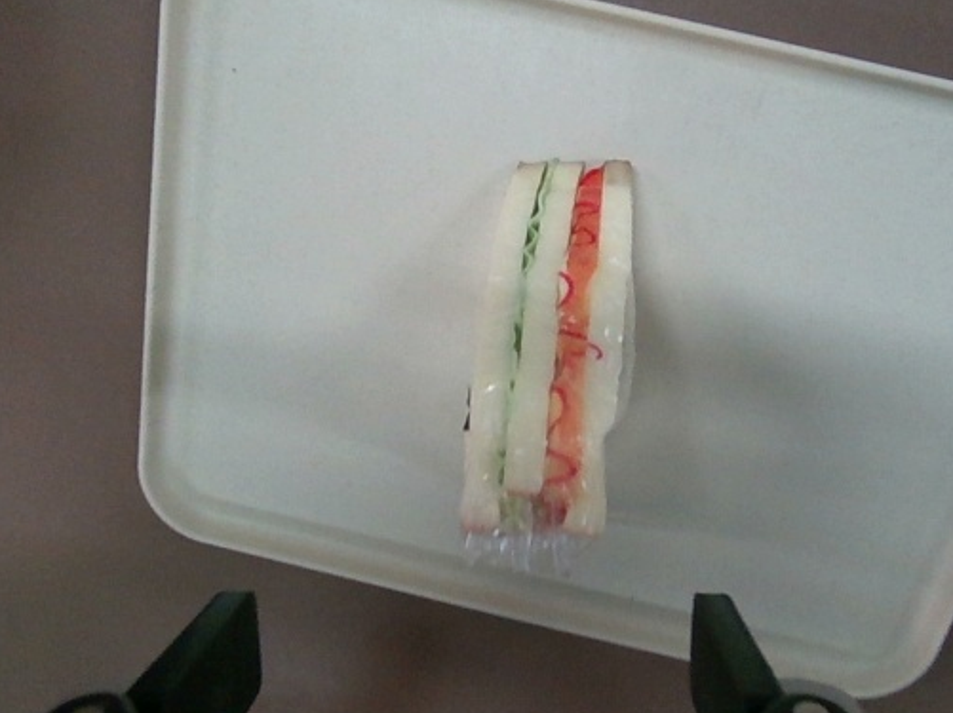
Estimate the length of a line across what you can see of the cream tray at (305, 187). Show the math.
Actual size ≈ 27.2 cm
Edges: (536, 621), (671, 19)
Size in pixels = √((671 − 536)² + (621 − 19)²) = 617 px
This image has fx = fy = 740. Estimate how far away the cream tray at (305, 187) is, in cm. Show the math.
Depth = focal length × actual size / size in pixels = 740 × 27.2 / 617 = 32.6 cm
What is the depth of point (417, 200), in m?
0.305
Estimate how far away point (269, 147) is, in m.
0.304
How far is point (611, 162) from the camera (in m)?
0.291
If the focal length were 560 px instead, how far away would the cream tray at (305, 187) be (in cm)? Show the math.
Depth = focal length × actual size / size in pixels = 560 × 27.2 / 617 = 24.7 cm
